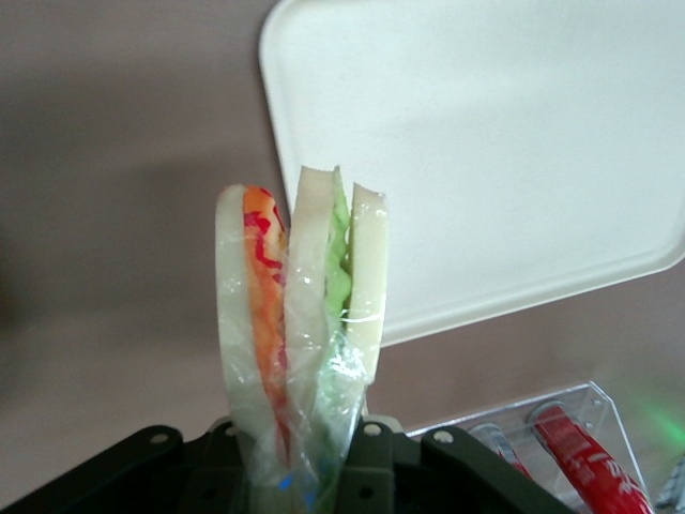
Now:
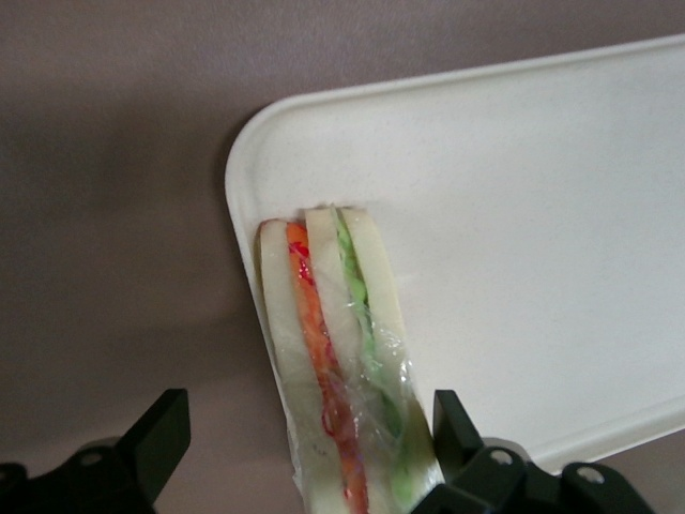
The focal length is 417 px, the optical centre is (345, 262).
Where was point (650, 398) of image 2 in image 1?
[572, 263]
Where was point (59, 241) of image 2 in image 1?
[152, 89]
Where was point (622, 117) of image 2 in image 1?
[547, 23]
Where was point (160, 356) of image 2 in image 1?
[212, 184]
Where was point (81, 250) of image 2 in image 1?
[166, 97]
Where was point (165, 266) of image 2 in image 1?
[220, 114]
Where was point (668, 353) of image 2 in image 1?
[586, 225]
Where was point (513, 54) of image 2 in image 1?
out of view
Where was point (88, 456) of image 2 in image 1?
on the gripper
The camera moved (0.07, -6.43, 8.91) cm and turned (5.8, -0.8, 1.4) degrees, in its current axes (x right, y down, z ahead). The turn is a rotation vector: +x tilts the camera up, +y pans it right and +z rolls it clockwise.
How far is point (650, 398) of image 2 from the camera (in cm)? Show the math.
Same point in image 1: (572, 263)
Lens distortion: small
With the camera's turn undone = (572, 263) rotated by (-5.8, 0.8, -1.4) degrees = (581, 300)
Shift in y = 300 - 398 = -98 px
Pixels from centre = 300 - 262 = 38 px
Depth = (focal length * move down - pixels from centre * move ahead) / shift = (417 * (-6.43) - 38 * 8.91) / (-98) = (-2681.31 - 338.58) / (-98) = -3019.89 / (-98) = 30.8 cm
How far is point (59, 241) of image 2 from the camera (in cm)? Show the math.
Same point in image 1: (152, 89)
Lens distortion: small
With the camera's turn undone = (152, 89) rotated by (-5.8, 0.8, -1.4) degrees = (162, 142)
Shift in x = 162 - 59 = 103 px
Pixels from centre = 162 - 345 = -183 px
Depth = (focal length * move right - pixels from centre * move ahead) / shift = (417 * 0.07 - (-183) * 8.91) / 103 = (29.19 - (-1630.53)) / 103 = 1659.72 / 103 = 16.1 cm
